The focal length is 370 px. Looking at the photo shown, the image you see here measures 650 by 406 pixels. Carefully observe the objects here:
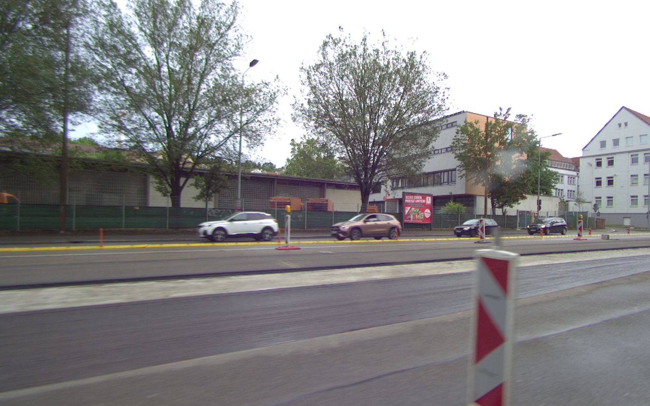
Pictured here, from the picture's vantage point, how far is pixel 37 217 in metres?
21.3

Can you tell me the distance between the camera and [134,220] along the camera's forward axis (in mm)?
23573

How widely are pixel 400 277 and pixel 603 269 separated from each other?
21.0 ft

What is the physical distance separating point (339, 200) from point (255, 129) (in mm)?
21397

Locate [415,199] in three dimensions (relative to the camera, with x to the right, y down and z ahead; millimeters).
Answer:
(8549, -323, 34665)

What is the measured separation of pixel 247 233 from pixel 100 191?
1902 cm

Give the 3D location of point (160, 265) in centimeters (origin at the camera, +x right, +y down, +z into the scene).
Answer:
(-390, 144, 883)

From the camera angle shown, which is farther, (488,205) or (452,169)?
(452,169)

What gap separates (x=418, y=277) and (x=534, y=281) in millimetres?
2680

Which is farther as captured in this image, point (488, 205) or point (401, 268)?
point (488, 205)

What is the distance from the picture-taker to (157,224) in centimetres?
2423

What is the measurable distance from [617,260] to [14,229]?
28.3m

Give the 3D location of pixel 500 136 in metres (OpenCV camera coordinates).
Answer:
(21.32, -7.72, 44.22)

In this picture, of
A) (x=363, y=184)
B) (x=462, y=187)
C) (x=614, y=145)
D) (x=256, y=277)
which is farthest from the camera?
(x=614, y=145)

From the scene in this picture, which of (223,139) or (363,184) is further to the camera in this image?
(363,184)

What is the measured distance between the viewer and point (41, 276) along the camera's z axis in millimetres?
7433

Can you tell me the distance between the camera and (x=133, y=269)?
845cm

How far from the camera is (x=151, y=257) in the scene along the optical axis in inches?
402

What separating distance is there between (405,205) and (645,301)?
27632 millimetres

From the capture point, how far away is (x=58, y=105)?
19285 millimetres

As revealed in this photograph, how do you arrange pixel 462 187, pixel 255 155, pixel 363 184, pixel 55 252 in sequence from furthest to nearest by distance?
pixel 462 187 > pixel 363 184 > pixel 255 155 > pixel 55 252

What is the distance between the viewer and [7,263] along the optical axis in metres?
8.64

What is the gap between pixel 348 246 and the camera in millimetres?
13918
